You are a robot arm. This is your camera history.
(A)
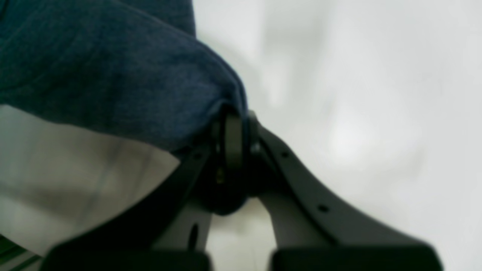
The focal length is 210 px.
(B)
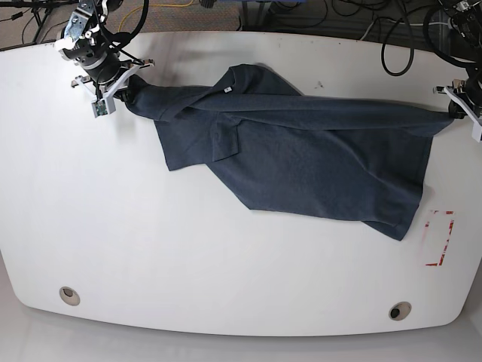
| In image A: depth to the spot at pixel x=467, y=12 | 0.14 m |
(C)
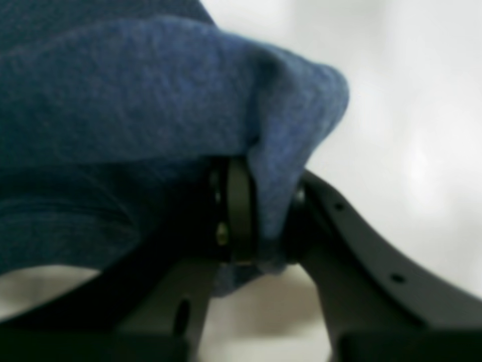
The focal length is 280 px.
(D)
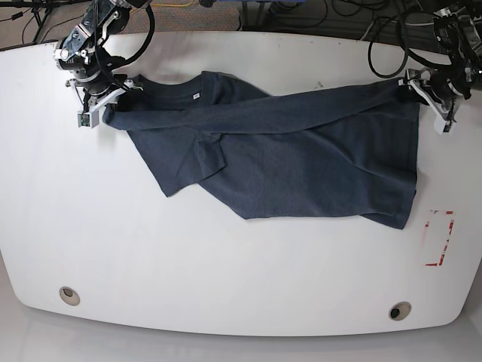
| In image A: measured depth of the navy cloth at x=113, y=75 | 0.12 m |
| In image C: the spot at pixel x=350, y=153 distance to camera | 0.13 m |
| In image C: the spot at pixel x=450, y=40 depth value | 0.11 m |
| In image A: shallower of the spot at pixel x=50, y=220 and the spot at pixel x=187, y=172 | the spot at pixel x=187, y=172 |
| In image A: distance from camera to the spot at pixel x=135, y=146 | 0.14 m |
